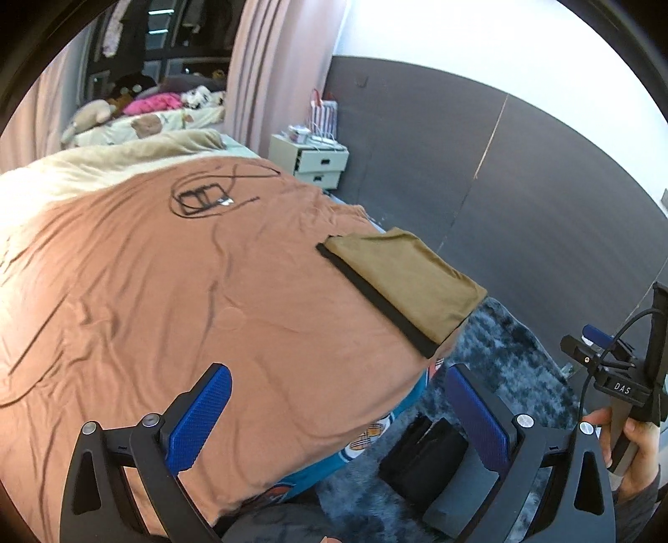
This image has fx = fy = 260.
How far is the folded tan garment at (x=407, y=274) from where the picture was taken? Answer in metres. Leave out the unit. -> 0.526
How far is the orange bedsheet at (x=167, y=293) from where the picture was taken? Answer in metres. Leave out the unit. -> 0.393
How far is the surface at (x=338, y=368) from where the picture was taken? Answer in metres. Leave out the unit. -> 0.375
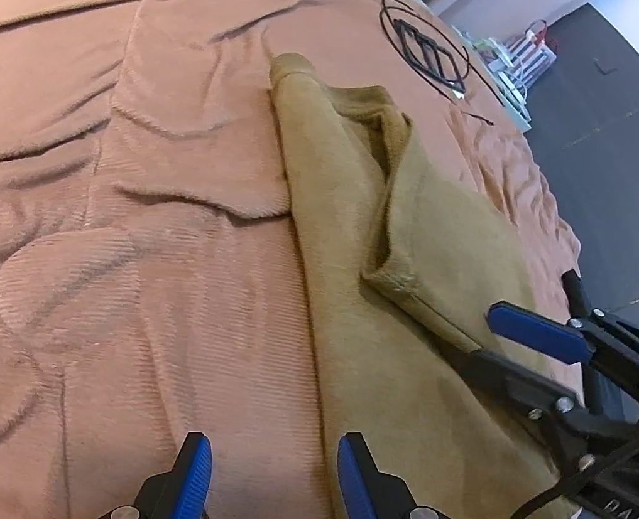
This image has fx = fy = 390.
How far is the pink-brown bedspread at (x=17, y=221) from where the picture was taken? Answer in metres. Leave out the unit. -> 0.098
How far is the olive-tan fleece garment at (x=394, y=309) from where the picture was taken? Answer in metres. Leave out the unit. -> 0.170
How far is the surface at (x=163, y=59) from where the picture was taken? Answer in metres. Leave out the unit. -> 0.187
